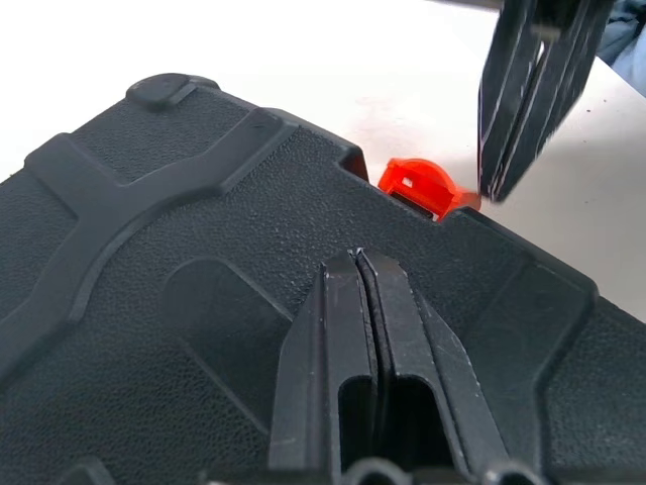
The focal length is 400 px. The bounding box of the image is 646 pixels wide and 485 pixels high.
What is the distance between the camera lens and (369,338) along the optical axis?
6.3 centimetres

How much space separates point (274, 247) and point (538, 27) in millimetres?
101

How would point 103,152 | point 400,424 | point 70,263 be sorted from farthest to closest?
point 103,152
point 70,263
point 400,424

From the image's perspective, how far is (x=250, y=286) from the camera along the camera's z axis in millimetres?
99

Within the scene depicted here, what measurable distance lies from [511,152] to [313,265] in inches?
2.84

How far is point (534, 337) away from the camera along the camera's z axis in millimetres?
87

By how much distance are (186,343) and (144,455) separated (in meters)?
0.02

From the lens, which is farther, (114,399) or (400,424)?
(114,399)

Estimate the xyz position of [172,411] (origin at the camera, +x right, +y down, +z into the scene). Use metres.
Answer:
(-0.033, 0.037, 0.086)

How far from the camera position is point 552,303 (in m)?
0.09

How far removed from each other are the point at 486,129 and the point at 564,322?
0.07 meters

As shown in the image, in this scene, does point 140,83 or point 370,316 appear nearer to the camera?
point 370,316

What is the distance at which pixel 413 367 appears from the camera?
5.9 cm

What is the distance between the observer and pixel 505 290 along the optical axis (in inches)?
3.71

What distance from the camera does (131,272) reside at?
105mm

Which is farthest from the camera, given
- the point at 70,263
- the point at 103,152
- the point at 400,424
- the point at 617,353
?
the point at 103,152

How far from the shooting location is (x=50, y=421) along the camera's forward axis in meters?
0.09

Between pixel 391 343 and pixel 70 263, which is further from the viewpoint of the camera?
pixel 70 263

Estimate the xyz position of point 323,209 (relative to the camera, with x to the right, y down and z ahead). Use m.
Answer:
(0.000, -0.009, 0.109)

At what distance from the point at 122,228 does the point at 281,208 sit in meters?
0.04

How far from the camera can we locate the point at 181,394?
3.46 inches

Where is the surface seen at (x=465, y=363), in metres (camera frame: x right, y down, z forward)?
(0.023, 0.019, 0.064)

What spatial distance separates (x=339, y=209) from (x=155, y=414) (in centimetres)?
6.6
